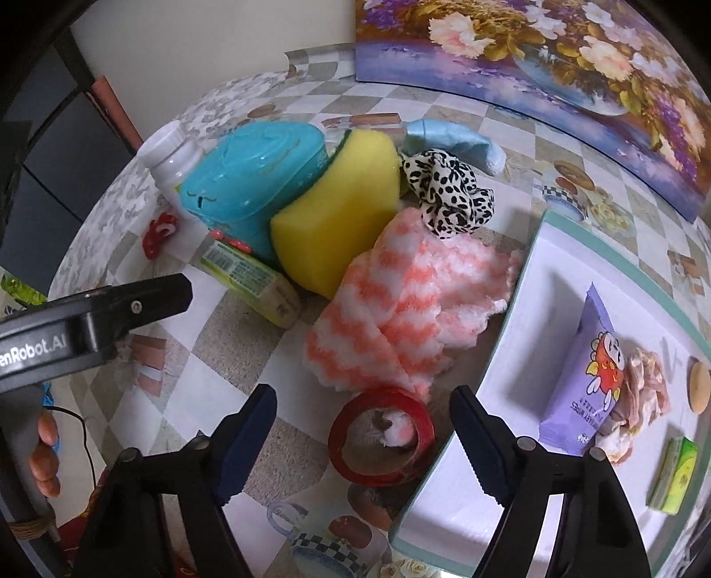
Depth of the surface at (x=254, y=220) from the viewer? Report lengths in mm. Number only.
122
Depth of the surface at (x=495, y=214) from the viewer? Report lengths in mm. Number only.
188
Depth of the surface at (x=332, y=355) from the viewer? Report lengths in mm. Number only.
121
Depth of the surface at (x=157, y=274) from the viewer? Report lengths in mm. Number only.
219
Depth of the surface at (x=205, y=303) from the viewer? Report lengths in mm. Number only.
196
